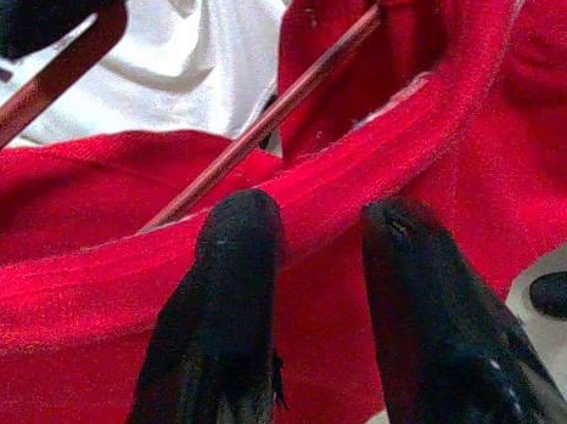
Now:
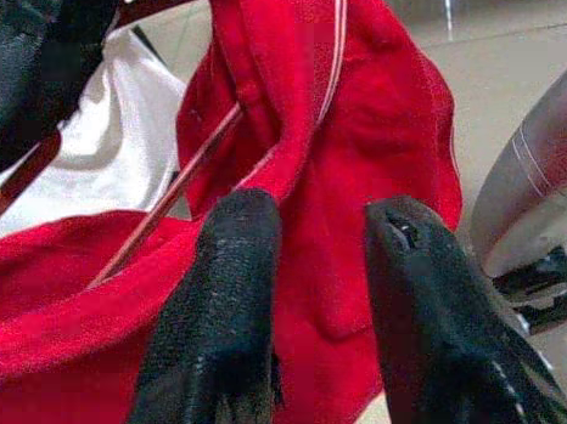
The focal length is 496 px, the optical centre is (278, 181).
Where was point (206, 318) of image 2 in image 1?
on the gripper
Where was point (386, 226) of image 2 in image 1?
on the gripper
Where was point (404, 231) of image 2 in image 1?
on the gripper
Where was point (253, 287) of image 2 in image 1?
on the gripper
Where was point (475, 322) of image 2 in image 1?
on the gripper
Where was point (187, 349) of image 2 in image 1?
on the gripper
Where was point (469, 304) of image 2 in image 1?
on the gripper
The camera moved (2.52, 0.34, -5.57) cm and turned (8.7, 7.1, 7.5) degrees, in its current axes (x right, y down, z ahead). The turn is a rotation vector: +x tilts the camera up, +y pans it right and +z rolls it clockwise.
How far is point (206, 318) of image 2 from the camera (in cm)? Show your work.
Same point in image 1: it moves with the camera, so can't triangulate
Depth ≈ 6.3 cm
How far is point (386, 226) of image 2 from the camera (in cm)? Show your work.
Same point in image 1: it moves with the camera, so can't triangulate
Depth ≈ 8.2 cm
